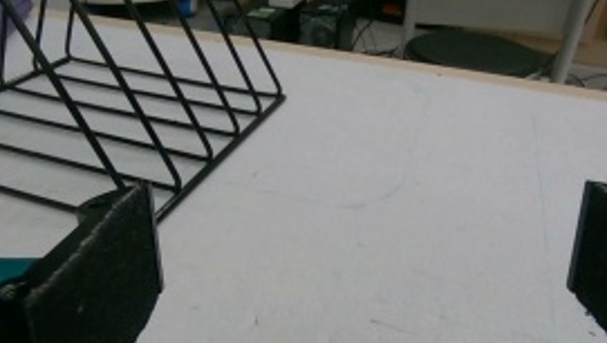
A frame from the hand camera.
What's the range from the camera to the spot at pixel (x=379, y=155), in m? 0.283 m.
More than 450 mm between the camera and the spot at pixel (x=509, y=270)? Nope.
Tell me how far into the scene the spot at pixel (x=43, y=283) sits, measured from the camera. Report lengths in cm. 6.3 cm.
